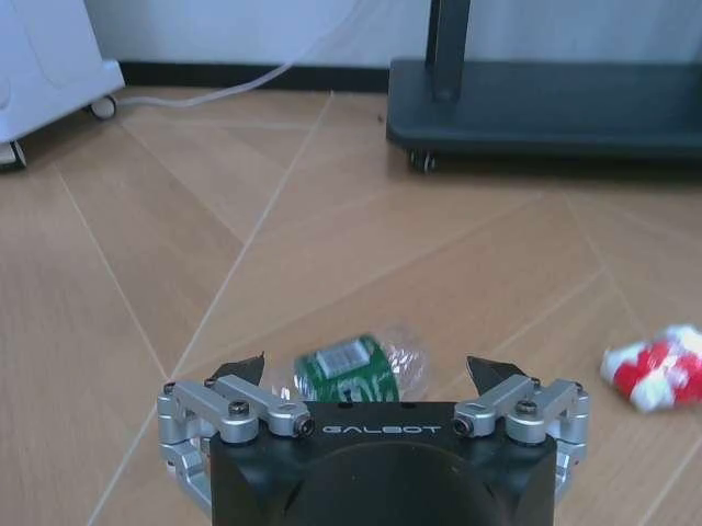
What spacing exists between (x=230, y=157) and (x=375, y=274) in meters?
0.385

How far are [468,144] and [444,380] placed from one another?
0.346 m

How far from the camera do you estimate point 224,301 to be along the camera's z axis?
42.3 centimetres

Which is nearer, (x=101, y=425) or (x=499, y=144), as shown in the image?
(x=101, y=425)

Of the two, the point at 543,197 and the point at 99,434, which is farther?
the point at 543,197

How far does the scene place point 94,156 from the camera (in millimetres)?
712

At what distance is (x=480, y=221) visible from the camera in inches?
21.14

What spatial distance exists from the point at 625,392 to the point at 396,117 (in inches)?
16.99

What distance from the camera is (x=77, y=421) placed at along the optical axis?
0.317m

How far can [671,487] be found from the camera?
275 mm

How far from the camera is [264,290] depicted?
43.5 centimetres

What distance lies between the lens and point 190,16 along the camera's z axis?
0.951 metres

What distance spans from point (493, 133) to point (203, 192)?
0.403m

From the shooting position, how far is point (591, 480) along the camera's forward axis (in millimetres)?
279

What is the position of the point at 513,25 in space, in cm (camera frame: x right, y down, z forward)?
(34.6, -49.5, 87.3)

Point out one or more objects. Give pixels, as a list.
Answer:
- bottle (349,374)

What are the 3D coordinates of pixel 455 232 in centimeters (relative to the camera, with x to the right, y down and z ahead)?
(13.3, -4.0, 51.9)

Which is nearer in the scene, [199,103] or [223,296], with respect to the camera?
[223,296]
